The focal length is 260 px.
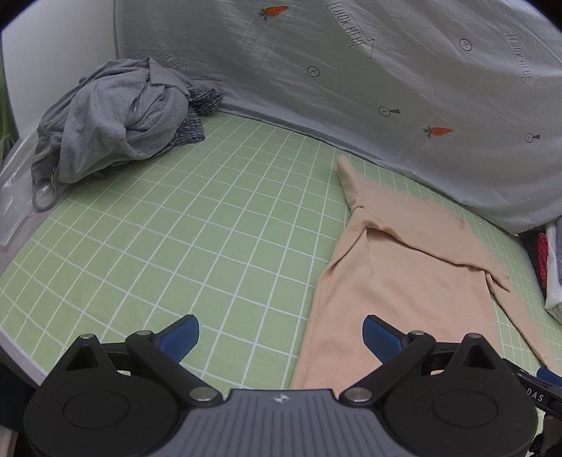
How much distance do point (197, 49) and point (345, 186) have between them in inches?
21.49

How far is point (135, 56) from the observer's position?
526 mm

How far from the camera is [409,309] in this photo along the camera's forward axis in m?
0.326

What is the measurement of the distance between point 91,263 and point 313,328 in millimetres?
287

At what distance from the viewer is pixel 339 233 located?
0.397 metres

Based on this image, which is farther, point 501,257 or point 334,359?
point 501,257

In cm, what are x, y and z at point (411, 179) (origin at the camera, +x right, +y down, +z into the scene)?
(34.2, -20.0, 59.9)

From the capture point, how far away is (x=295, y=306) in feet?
0.989

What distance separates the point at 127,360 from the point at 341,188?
0.467 m

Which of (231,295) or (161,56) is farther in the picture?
(161,56)

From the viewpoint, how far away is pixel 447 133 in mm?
490

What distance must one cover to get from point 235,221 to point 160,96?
293mm

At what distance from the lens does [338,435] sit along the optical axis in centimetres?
4.6

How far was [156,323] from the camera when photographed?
0.250 metres

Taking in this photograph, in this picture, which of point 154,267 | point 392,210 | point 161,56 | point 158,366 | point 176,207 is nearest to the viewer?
point 158,366

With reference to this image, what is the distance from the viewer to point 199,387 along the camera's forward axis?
63 mm

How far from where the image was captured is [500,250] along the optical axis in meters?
0.521

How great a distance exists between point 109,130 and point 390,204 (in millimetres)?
510

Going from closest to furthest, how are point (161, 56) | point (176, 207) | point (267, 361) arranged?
point (267, 361)
point (176, 207)
point (161, 56)

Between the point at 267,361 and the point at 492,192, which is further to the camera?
the point at 492,192

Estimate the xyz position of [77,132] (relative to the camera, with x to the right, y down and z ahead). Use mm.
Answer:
(-323, -198, 288)

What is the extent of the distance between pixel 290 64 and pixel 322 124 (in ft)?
0.587

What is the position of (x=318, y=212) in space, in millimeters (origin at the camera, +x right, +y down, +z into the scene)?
(62, -71, 417)
